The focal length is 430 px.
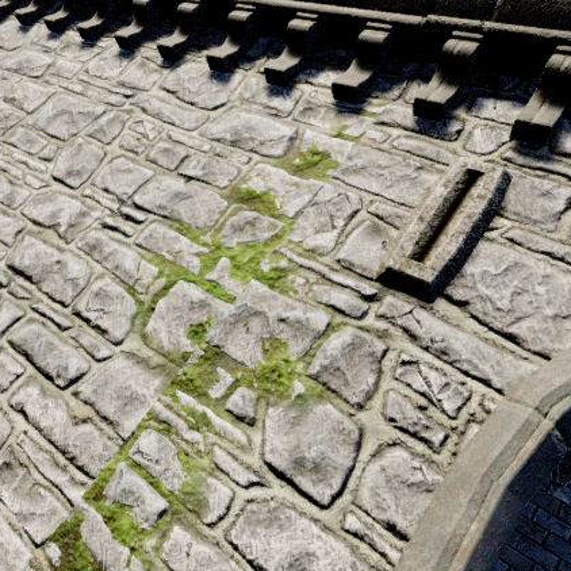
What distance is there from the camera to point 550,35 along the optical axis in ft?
15.0

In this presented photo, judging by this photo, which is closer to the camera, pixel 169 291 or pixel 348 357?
pixel 348 357

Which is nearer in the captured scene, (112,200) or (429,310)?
(429,310)

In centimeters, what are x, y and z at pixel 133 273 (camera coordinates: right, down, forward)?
(-165, -11, 458)

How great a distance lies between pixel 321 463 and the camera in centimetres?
320

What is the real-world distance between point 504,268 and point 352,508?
2.32 m

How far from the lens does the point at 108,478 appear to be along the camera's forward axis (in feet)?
11.1

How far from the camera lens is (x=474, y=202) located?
4.07m

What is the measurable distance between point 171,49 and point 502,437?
644 centimetres

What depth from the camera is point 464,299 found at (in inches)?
147

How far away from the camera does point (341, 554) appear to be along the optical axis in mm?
2856

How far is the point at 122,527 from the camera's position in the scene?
10.4ft

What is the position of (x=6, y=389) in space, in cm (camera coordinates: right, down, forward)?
(-283, 105, 409)

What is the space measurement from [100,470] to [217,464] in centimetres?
106

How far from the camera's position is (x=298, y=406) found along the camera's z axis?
3464 mm

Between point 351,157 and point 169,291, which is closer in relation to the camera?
point 169,291

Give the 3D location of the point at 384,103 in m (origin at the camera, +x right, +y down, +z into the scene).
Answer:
(1.10, -2.03, 5.23)

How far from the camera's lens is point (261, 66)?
6.09 m

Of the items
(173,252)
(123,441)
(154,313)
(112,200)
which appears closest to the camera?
(123,441)

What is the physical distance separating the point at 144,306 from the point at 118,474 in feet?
5.41

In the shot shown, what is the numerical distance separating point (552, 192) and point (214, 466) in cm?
377

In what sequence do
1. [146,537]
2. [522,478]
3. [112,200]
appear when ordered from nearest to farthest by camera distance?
[522,478] < [146,537] < [112,200]

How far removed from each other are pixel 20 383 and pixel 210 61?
15.8 feet
